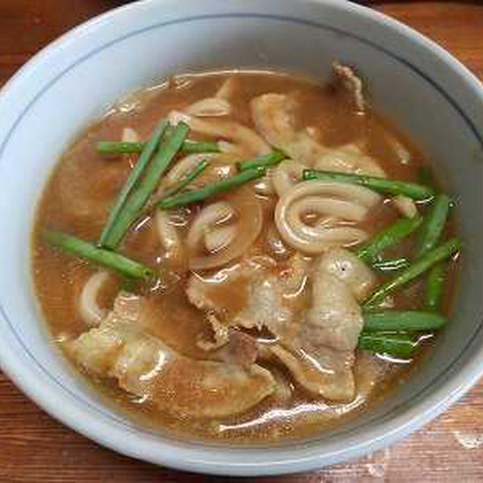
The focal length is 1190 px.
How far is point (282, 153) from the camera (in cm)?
45.5
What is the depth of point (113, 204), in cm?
44.3
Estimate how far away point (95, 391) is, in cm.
38.8
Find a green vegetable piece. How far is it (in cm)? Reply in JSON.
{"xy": [131, 184], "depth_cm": 43.9}
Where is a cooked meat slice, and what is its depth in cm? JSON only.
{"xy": [166, 369], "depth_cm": 39.5}
